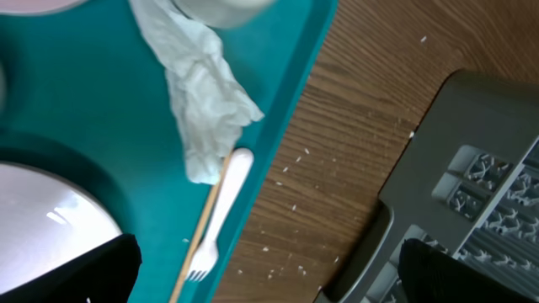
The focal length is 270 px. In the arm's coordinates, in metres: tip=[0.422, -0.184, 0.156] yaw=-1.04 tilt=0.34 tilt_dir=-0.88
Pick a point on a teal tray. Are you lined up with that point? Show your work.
Teal tray: at (88, 124)
Where the gripper would land: (211, 131)
Offset right in the image ≈ -0.089 m
Offset up in the image ≈ 0.007 m
Image right, in the arm's axes = (cos(yaw), sin(yaw)) = (cos(-1.04), sin(-1.04)) = (0.506, -0.862)
Image up, in the arm's axes = (-sin(yaw), cos(yaw)) = (0.862, 0.506)
Move = offset right · image right + offset up · image up = -0.089 · (0.506, -0.862) + 0.007 · (0.862, 0.506) = (-0.039, 0.080) m
Goal = tip + move = (0.422, -0.184) + (-0.039, 0.080) = (0.383, -0.104) m
Distance to move = √((-0.039)² + 0.080²) = 0.089 m
Lined up (within 0.02 m)? 0.089 ≥ 0.02, so no
